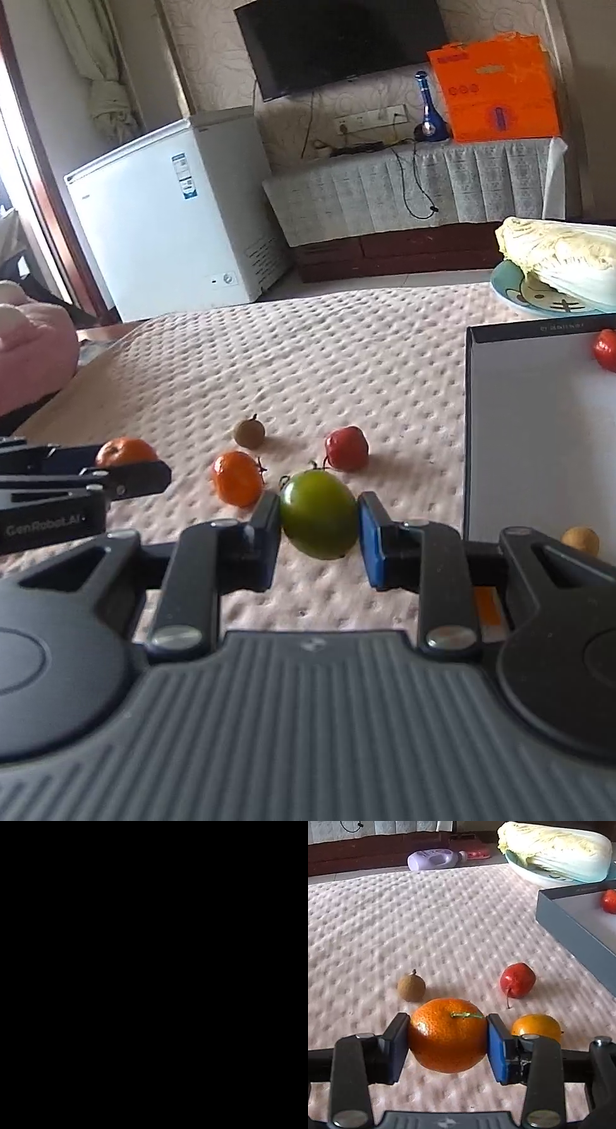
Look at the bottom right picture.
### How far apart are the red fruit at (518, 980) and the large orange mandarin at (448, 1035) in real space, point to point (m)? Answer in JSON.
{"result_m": 0.160}

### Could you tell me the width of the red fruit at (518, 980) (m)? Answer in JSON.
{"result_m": 0.034}

